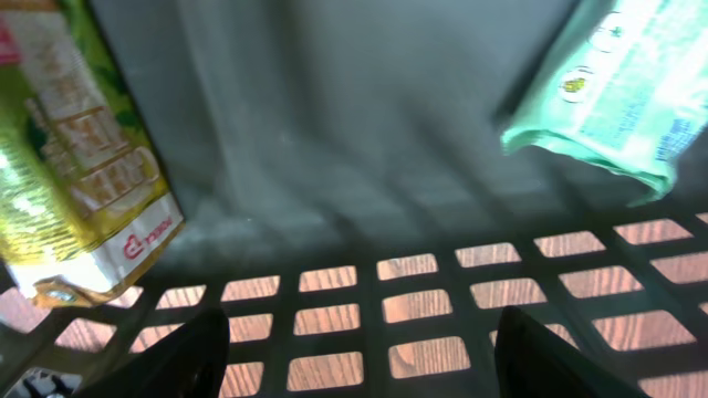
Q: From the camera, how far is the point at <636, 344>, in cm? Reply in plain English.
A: In camera coordinates, the point at <636, 344> has a depth of 11.4cm.
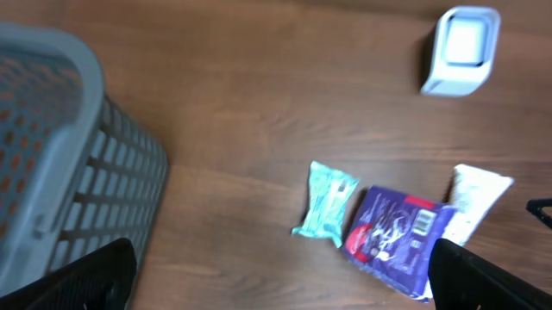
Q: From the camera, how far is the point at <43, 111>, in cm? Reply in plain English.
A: In camera coordinates, the point at <43, 111> has a depth of 44.9cm.
